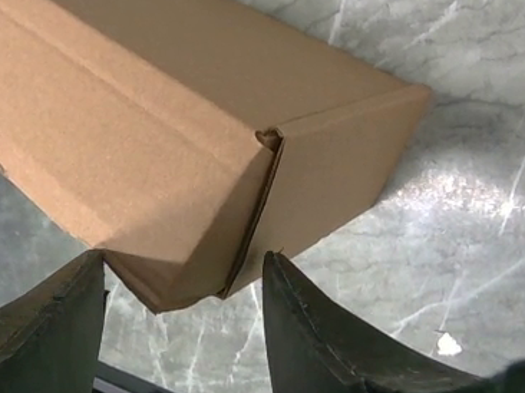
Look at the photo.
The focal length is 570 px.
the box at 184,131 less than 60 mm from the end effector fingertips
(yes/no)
Yes.
